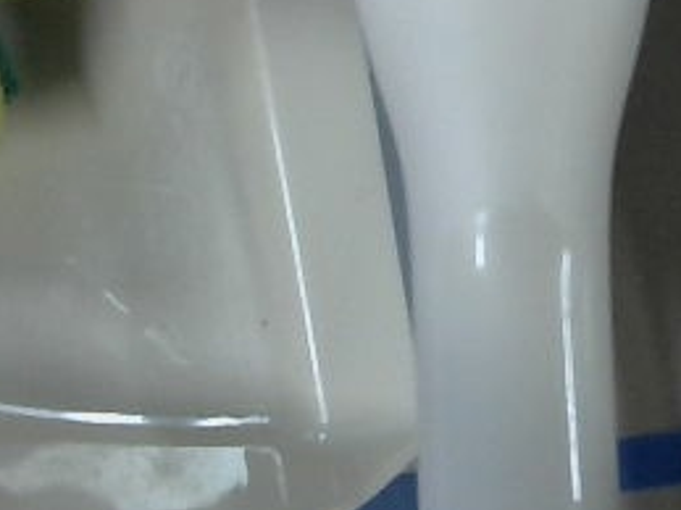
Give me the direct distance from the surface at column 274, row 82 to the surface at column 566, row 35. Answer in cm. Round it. Looks like 8 cm.
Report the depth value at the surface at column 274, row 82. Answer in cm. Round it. Estimated at 20 cm.
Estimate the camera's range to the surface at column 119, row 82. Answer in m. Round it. Maybe 0.21 m.
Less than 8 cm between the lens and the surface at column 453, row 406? nope
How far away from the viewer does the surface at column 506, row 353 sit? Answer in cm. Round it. 14 cm or so.
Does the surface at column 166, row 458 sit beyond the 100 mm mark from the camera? yep
